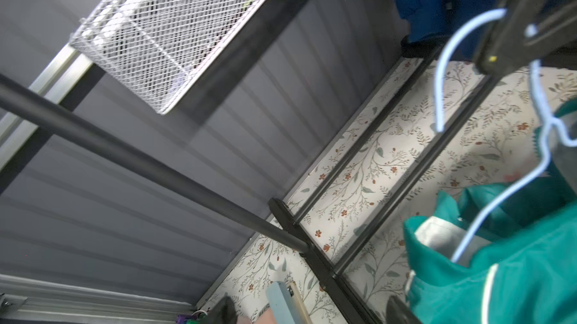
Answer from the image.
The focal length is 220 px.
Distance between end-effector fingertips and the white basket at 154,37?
33.6 centimeters
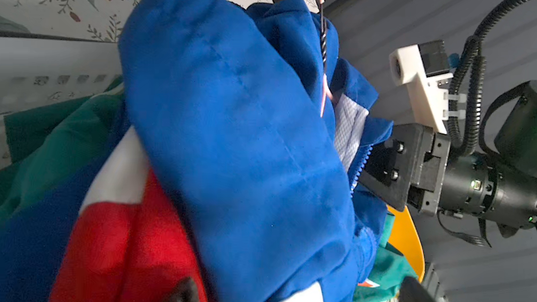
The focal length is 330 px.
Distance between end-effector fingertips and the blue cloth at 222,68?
7.4 centimeters
